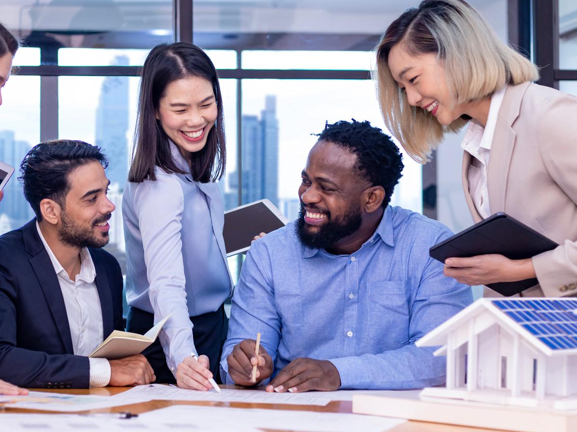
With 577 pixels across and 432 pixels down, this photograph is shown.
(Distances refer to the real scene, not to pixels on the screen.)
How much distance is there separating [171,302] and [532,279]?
897 millimetres

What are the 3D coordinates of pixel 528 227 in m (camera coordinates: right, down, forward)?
(0.51, 0.02, 1.81)

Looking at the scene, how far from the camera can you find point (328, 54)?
427 centimetres

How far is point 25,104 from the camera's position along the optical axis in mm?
4037

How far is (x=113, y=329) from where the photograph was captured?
2.48 m

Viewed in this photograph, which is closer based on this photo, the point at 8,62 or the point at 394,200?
the point at 8,62

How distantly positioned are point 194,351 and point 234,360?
0.37 feet

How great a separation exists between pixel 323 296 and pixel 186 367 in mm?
489

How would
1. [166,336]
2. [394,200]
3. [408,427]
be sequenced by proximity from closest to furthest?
[408,427] → [166,336] → [394,200]

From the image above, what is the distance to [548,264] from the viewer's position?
1.89m

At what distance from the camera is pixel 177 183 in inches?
94.4

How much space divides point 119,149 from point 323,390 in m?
2.46

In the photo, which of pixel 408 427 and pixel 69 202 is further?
pixel 69 202

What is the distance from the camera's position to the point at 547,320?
1.61 m

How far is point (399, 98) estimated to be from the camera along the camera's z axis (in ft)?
7.91

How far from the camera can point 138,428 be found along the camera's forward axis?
1.51 metres

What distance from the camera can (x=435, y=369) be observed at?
2164mm

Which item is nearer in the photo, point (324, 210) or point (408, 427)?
point (408, 427)

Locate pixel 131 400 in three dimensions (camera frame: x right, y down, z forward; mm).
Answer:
(-345, 405, 1862)

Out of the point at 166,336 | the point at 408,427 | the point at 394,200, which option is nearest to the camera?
the point at 408,427

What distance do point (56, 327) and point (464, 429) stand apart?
118cm

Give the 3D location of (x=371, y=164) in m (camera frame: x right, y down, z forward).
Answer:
(0.24, -0.15, 2.43)

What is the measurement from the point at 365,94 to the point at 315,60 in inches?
12.0
